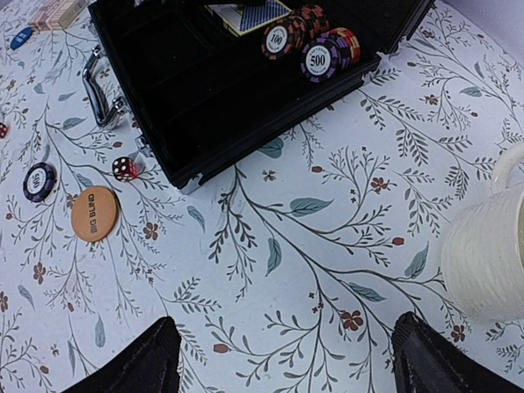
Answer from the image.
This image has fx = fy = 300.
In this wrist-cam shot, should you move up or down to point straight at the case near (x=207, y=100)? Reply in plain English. As shown by the wrist cam, the gripper reaches the case in aim by moving up.
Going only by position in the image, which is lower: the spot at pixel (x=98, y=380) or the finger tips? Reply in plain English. In the image, the spot at pixel (x=98, y=380) appears lower than the finger tips.
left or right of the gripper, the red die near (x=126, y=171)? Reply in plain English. To reach the red die near (x=126, y=171), the hand has to go left.
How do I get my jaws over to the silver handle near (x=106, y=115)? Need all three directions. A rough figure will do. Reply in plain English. Getting the fingertips onto the silver handle near (x=106, y=115) requires moving 0.17 meters to the left, 0.04 meters up and 0.20 meters forward.
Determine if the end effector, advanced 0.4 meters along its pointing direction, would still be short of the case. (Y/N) N
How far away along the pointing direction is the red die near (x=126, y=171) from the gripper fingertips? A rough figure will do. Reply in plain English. The approach depth from the fingertips to the red die near (x=126, y=171) is about 0.14 meters.
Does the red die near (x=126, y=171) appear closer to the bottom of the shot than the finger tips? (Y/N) N.
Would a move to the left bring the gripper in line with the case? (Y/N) Y
